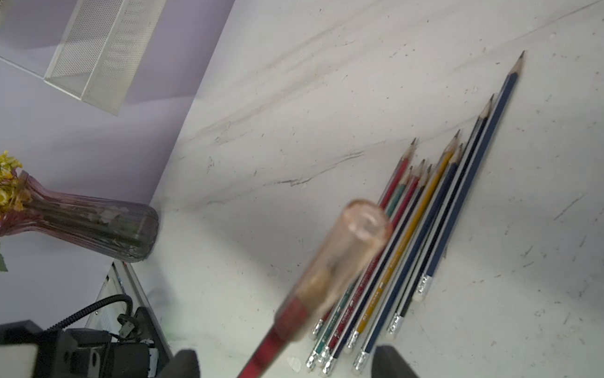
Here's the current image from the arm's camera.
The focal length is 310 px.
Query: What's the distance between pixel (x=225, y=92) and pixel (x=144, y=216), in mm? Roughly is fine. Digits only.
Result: 259
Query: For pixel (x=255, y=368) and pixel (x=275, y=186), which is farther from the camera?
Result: pixel (x=275, y=186)
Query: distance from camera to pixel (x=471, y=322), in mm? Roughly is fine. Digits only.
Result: 215
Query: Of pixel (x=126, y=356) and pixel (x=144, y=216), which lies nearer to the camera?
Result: pixel (x=126, y=356)
